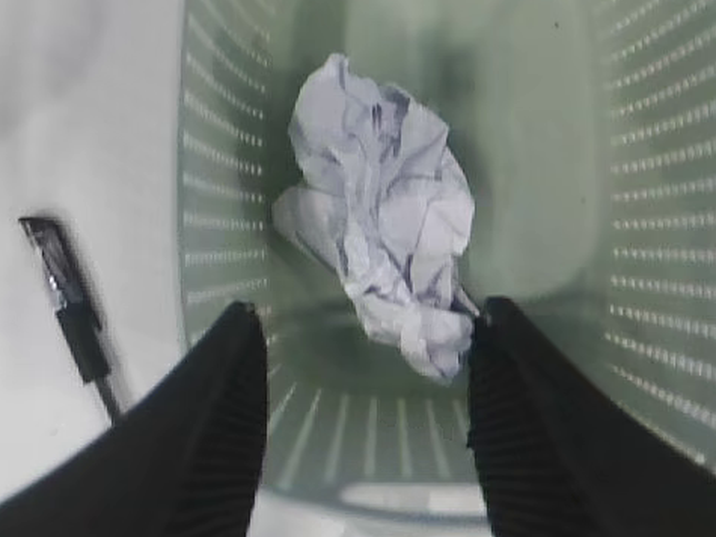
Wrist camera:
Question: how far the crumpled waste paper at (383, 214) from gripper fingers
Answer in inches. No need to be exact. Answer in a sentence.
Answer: Right now, the crumpled waste paper at (383, 214) is 4 inches from the gripper tips.

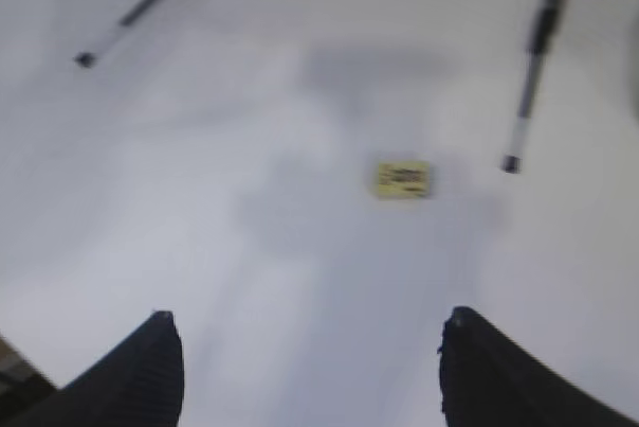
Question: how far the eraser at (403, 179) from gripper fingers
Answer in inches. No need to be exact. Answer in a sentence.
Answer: Right now, the eraser at (403, 179) is 8 inches from the gripper tips.

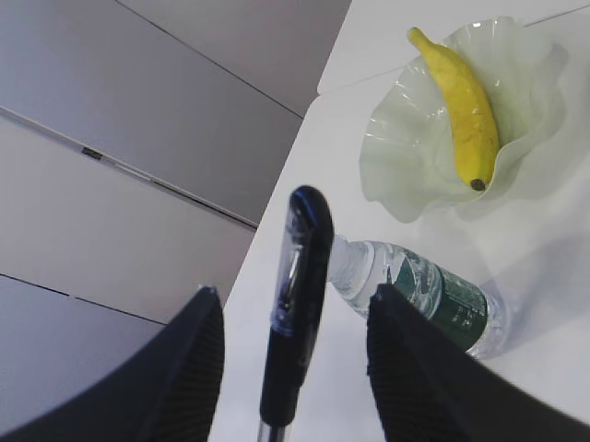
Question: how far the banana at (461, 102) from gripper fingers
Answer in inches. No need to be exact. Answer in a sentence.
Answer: Right now, the banana at (461, 102) is 16 inches from the gripper tips.

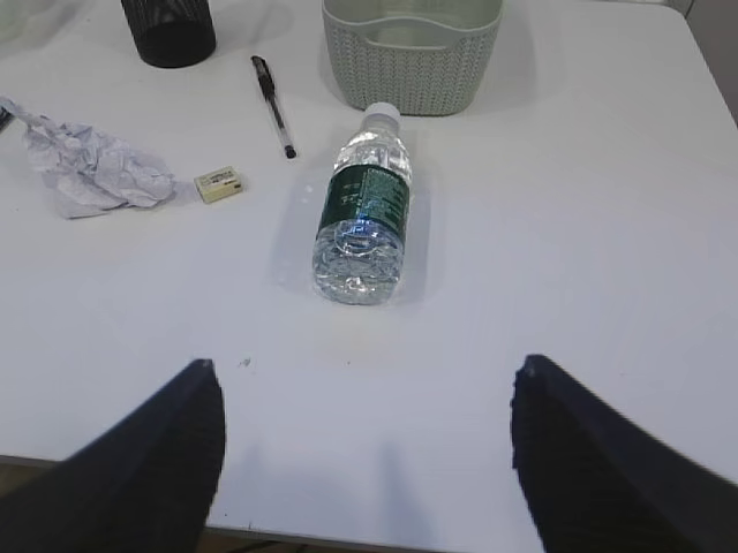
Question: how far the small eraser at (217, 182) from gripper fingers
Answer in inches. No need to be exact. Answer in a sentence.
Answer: Right now, the small eraser at (217, 182) is 14 inches from the gripper tips.

